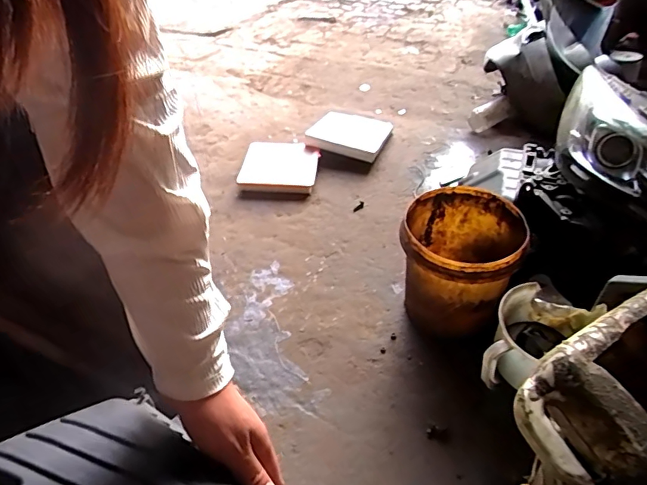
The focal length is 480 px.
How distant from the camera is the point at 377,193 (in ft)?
5.08

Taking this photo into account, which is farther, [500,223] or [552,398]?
[500,223]

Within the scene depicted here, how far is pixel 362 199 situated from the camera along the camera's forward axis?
1.54 meters

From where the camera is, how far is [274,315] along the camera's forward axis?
115.7 centimetres

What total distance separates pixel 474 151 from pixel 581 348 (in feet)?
4.53

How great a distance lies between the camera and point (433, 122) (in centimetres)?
197.7

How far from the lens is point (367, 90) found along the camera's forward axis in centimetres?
222.8

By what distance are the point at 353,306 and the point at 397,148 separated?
78.4cm

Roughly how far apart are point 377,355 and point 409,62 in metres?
1.87

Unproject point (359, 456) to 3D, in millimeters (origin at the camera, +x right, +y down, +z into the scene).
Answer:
(70, 407, 906)

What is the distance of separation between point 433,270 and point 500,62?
1.30 metres

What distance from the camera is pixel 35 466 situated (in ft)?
1.14

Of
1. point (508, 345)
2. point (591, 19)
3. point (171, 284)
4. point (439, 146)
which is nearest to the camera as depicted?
point (171, 284)

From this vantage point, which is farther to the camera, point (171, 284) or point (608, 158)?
point (608, 158)

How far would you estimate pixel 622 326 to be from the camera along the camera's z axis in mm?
519

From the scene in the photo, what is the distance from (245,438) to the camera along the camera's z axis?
1.230ft

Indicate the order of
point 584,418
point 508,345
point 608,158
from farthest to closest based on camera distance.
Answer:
1. point 608,158
2. point 508,345
3. point 584,418

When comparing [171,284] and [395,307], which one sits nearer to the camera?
[171,284]

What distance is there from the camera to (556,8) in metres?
1.94

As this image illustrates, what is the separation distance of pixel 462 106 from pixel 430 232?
43.70 inches

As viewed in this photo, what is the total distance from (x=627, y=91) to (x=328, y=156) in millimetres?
918

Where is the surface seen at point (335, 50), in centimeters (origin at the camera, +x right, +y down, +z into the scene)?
(7.2, -110.5, 275.2)

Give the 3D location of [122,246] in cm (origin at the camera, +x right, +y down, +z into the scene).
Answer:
(-13.9, 0.3, 34.7)
